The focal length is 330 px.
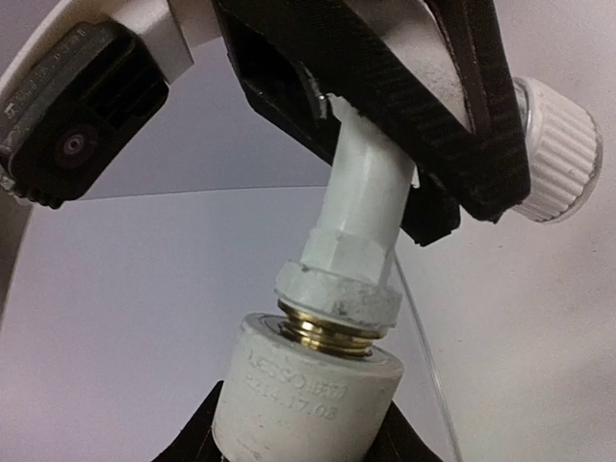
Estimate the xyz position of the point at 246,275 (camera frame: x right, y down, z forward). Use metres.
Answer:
(-0.112, 0.107, 0.685)

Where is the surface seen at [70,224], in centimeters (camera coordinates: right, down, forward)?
(-58.9, -0.1, 70.2)

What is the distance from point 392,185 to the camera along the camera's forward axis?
0.063 metres

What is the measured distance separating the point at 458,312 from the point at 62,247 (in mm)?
867

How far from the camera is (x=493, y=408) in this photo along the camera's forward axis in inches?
15.00

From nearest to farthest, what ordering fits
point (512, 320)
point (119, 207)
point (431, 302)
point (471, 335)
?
point (512, 320) < point (471, 335) < point (431, 302) < point (119, 207)

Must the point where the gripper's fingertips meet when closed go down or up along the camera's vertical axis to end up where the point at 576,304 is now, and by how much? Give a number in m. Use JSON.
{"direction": "down", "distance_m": 0.035}

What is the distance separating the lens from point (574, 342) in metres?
0.260

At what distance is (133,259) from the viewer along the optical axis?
672mm

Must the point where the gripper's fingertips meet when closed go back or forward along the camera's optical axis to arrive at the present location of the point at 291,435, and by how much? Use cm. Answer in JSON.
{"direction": "back", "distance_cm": 4.0}

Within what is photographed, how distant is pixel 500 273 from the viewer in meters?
0.393

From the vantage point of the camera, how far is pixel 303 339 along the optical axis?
0.198 ft

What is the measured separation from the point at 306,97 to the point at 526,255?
0.385 meters

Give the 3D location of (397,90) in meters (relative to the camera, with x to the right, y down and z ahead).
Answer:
(0.017, -0.023, 0.051)

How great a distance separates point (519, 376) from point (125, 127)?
0.489 meters

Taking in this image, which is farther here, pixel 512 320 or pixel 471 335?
pixel 471 335

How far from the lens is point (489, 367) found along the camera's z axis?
40.2 centimetres

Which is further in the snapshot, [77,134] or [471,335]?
[471,335]

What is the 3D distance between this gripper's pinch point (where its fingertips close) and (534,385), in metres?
0.401

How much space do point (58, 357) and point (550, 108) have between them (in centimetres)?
75.9

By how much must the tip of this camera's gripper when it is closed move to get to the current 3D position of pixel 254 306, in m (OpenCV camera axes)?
(-0.091, 0.112, 0.548)

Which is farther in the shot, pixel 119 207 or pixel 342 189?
pixel 119 207

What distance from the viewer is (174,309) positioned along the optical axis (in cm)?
61.5

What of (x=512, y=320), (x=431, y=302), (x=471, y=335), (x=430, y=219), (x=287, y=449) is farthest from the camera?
(x=431, y=302)

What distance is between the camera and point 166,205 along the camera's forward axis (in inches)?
30.67

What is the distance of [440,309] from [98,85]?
1.952ft

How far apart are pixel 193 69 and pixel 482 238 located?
582mm
